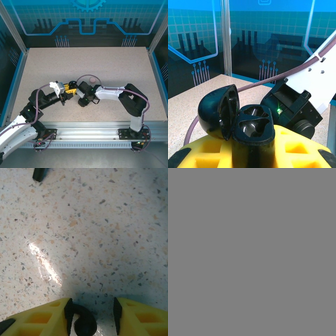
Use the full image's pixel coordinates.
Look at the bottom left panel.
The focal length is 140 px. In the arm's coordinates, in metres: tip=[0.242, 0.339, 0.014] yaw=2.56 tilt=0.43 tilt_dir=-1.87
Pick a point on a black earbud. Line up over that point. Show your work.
Black earbud: at (83, 326)
Going straight down, the gripper lands at: (93, 301)
Gap right in the image: about -0.007 m
Gap up in the image: about -0.015 m
Image right, in the arm's axes = (cos(yaw), sin(yaw)) = (cos(2.56), sin(2.56)) = (-0.836, 0.549)
Image up, in the arm's axes = (-sin(yaw), cos(yaw)) = (-0.549, -0.836)
Move = gap right * image right + gap up * image up = -0.007 * (-0.836, 0.549) + (-0.015) * (-0.549, -0.836) = (0.014, 0.009) m
Goal = tip + move = (0.242, 0.339) + (0.014, 0.009) = (0.256, 0.348) m
Length of the move = sqrt(0.014^2 + 0.009^2) = 0.017 m
Already lined up (within 0.02 m)? 0.017 < 0.02, so yes
